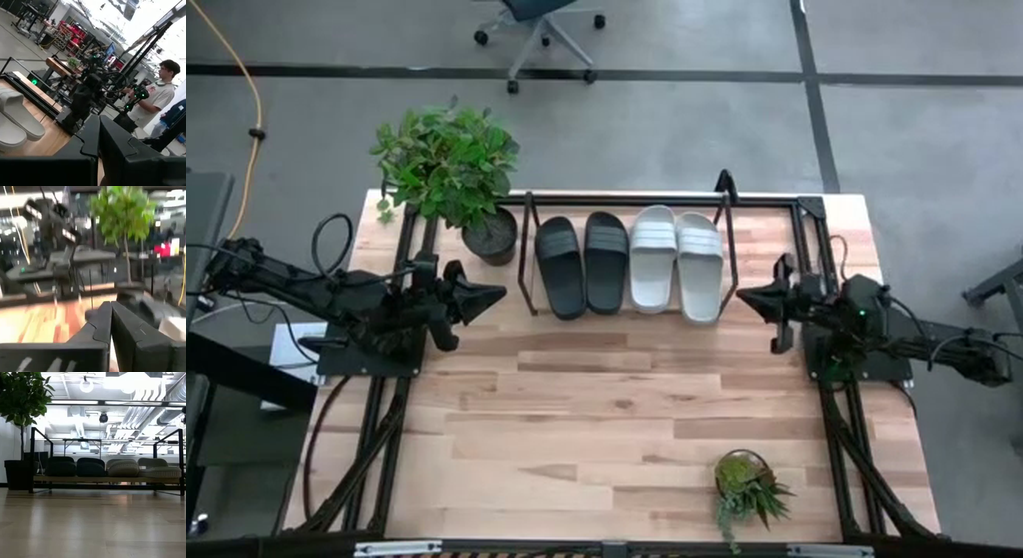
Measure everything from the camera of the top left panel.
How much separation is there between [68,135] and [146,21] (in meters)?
4.671

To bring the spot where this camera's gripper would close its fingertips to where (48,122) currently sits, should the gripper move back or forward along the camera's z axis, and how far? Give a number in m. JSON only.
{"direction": "forward", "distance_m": 0.597}

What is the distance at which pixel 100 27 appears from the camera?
15.786 feet

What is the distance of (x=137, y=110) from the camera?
2003mm

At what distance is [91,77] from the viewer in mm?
605

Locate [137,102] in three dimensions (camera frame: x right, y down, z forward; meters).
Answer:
(0.501, 0.103, 1.927)

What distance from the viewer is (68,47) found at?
4.936 metres

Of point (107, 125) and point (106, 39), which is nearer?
point (107, 125)

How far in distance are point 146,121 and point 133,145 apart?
6.579 ft

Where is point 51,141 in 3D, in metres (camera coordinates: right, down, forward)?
(-0.155, 0.179, 0.613)

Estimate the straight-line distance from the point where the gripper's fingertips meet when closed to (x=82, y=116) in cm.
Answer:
64.5

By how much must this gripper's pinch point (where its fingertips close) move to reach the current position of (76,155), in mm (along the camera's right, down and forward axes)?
(-11, 1, -53)

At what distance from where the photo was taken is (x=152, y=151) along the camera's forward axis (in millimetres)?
62

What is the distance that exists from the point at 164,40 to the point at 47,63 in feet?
11.514

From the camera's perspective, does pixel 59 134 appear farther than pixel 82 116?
No

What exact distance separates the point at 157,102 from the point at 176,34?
121.16 inches

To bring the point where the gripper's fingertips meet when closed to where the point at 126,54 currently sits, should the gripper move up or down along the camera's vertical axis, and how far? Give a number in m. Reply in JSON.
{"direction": "up", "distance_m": 1.068}

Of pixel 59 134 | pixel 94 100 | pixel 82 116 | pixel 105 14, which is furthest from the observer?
pixel 105 14

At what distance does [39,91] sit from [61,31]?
4.437 m

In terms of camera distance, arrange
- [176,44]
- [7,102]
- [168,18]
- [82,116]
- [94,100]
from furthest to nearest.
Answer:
[176,44] > [168,18] > [82,116] > [94,100] > [7,102]

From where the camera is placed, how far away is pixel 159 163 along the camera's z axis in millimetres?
39

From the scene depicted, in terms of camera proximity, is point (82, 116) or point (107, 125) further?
point (82, 116)

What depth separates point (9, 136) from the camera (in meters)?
0.385

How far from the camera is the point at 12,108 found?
0.488 m

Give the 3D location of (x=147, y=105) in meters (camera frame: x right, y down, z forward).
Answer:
(0.601, 0.136, 1.889)

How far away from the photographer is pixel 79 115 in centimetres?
74.5

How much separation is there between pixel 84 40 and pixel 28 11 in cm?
194.9
